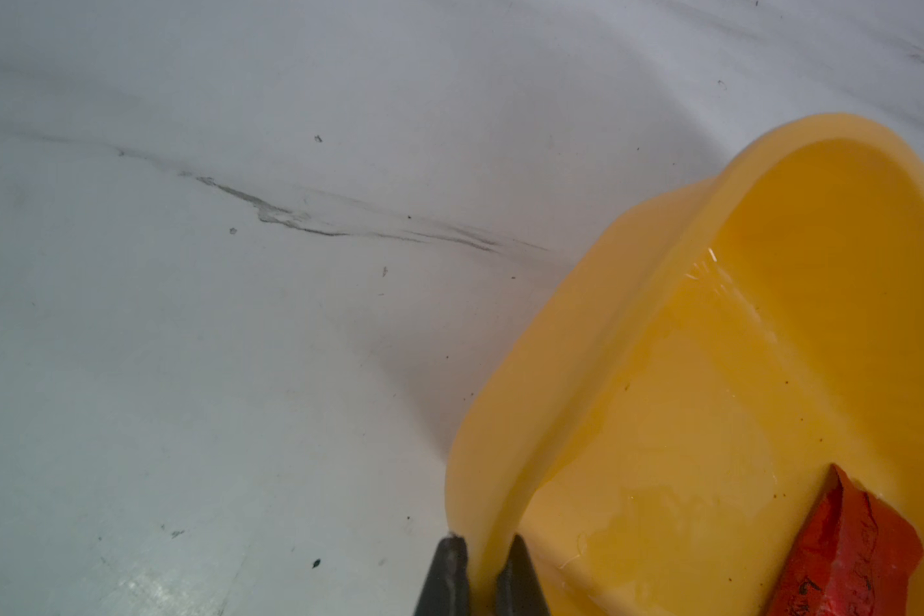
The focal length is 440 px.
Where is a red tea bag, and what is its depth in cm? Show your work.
Position in the image: (838, 603)
Edges: (783, 573), (905, 604)
Apparent size = sqrt((905 - 783)^2 + (604 - 573)^2) = 126 px
Physical size: about 5.3 cm
Distance = focal length * physical size / apparent size = 440 * 5.3 / 126 = 18.5 cm
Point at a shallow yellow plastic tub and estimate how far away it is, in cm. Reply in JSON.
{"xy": [773, 329], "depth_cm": 20.0}
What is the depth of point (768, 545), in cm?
19.9
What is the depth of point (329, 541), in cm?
15.4
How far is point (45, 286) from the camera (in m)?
0.135
